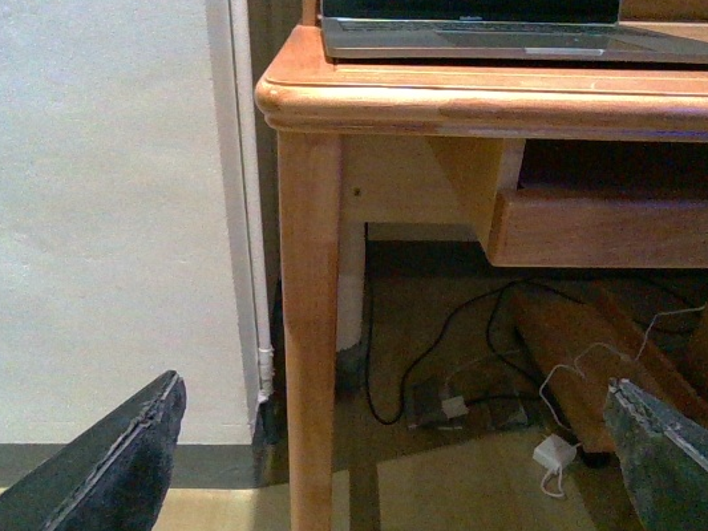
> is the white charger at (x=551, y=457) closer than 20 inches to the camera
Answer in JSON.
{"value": false}
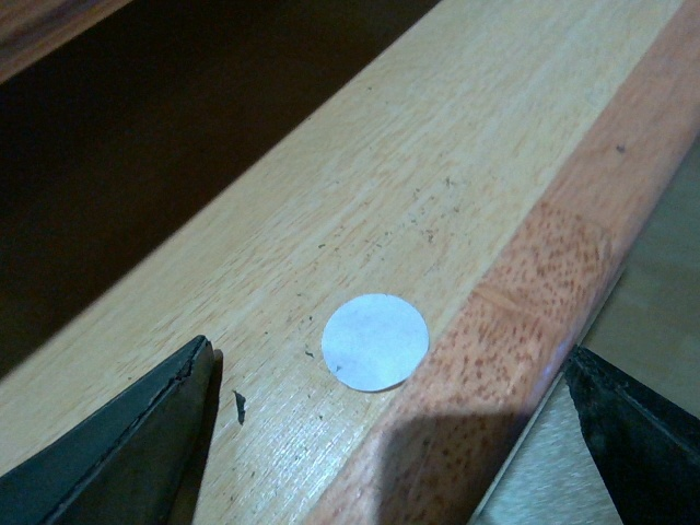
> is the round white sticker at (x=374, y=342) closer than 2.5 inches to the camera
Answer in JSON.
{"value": false}
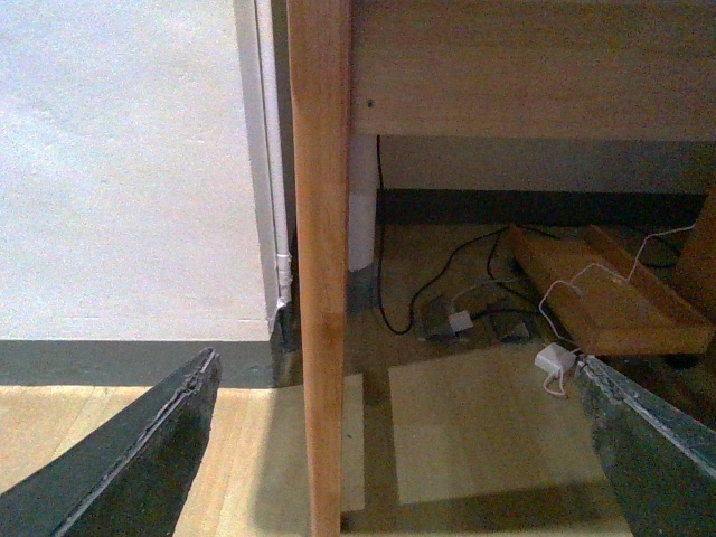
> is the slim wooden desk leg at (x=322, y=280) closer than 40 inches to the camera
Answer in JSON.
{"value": true}
